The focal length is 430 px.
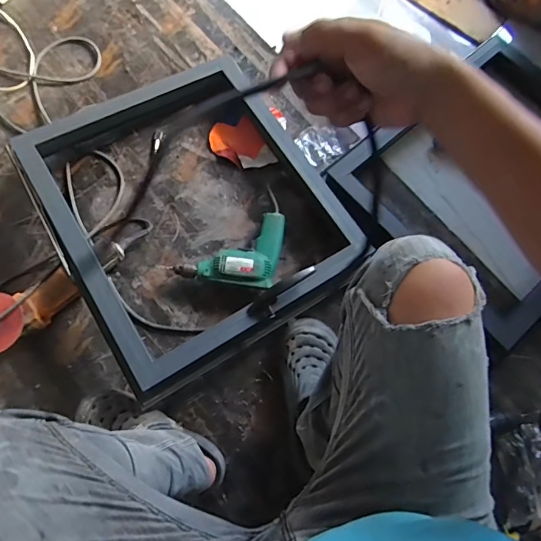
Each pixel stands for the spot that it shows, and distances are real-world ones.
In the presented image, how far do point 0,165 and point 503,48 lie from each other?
1141mm

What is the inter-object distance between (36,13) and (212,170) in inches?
23.46

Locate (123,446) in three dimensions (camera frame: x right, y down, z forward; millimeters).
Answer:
(-178, 215, 526)

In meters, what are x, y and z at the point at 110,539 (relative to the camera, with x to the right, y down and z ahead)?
(-0.136, 0.229, 0.369)

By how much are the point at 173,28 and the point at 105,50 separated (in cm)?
16.8

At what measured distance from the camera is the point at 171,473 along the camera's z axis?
607 mm

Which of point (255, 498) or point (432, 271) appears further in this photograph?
point (255, 498)

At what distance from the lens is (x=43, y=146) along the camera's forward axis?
2.785 ft

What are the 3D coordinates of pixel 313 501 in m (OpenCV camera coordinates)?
(0.047, 0.249, 0.464)

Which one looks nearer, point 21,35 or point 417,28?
point 21,35

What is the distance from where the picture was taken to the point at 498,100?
0.307 m

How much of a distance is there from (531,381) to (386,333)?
54.6 centimetres

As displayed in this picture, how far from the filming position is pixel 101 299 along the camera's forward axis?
0.725 metres

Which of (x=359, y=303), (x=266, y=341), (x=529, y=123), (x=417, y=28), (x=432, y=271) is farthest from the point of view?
(x=417, y=28)

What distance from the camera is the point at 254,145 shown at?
3.037ft

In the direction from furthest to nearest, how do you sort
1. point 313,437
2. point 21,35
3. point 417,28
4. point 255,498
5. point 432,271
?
point 417,28 → point 21,35 → point 255,498 → point 313,437 → point 432,271

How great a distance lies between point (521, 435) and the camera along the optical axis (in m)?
0.760

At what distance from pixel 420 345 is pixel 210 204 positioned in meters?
0.604

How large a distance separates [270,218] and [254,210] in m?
0.054

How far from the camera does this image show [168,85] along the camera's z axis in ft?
3.048

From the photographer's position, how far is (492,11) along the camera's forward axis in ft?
3.463

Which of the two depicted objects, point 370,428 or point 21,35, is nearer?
point 370,428

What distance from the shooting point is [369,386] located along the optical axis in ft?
1.440
